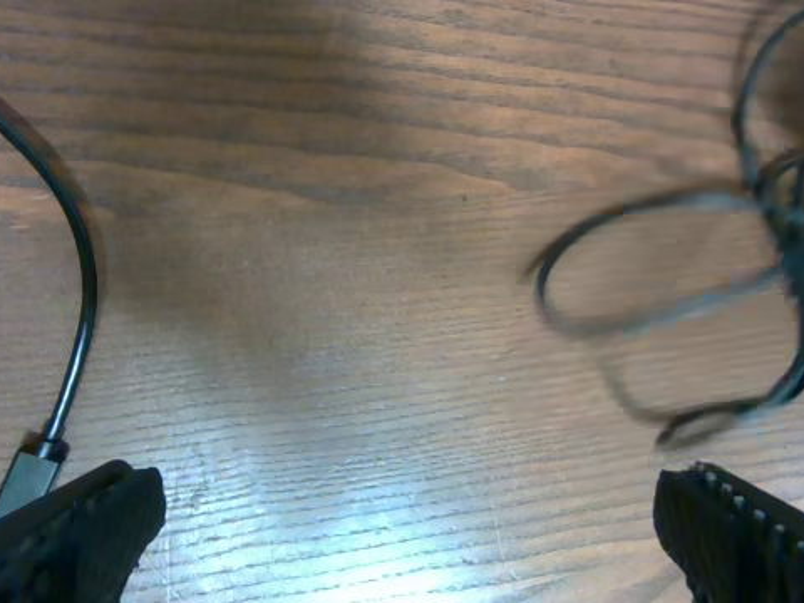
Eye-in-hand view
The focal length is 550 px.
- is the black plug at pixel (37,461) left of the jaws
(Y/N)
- Y
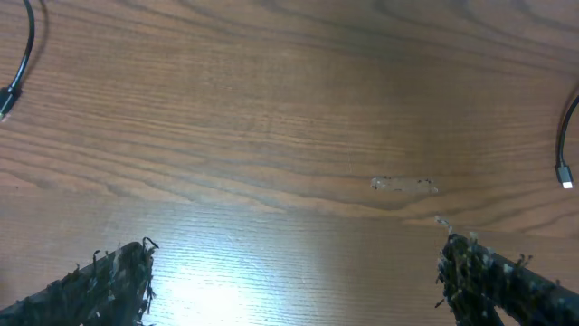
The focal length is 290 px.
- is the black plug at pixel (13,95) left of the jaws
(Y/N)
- Y
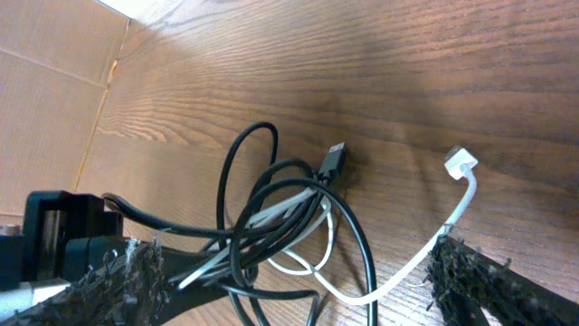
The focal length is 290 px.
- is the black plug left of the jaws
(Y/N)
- N
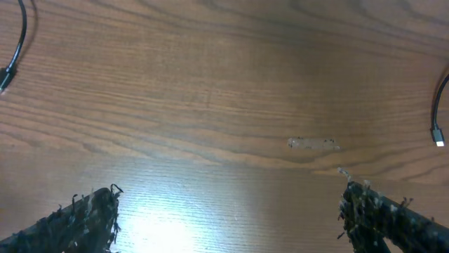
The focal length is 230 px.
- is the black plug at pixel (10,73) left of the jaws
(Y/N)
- Y
